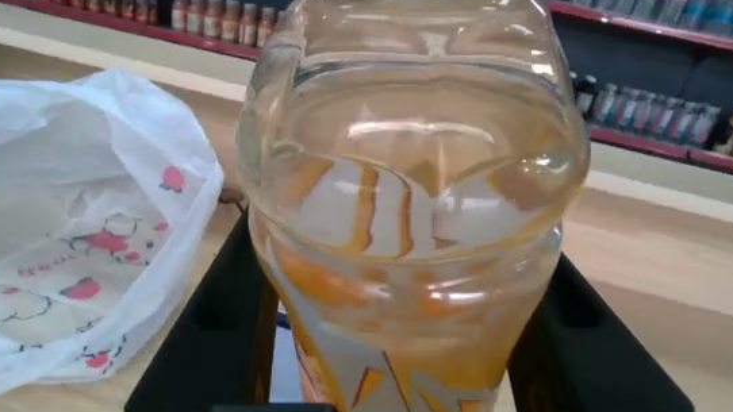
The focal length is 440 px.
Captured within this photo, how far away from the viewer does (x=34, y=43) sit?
524mm

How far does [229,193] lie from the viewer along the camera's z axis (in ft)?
2.092

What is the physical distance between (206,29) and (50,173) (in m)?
1.567

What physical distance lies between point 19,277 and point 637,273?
71.0 centimetres

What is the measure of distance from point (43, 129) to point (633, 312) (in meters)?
0.708

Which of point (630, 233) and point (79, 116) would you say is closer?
point (79, 116)

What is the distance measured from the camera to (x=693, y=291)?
59.0cm

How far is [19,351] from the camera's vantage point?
0.322 m

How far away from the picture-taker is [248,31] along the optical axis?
1.878 meters

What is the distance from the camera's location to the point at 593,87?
176.0 cm

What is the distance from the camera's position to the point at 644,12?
1.701 metres

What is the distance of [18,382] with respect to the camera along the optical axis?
11.02 inches

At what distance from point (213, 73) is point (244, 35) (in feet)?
4.952

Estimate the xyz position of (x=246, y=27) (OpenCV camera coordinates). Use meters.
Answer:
(-0.508, -0.757, 1.867)

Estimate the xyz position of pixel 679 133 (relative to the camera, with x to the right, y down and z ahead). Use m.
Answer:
(1.203, -0.281, 1.742)

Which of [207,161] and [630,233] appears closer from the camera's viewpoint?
[207,161]

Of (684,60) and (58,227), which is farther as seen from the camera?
(684,60)
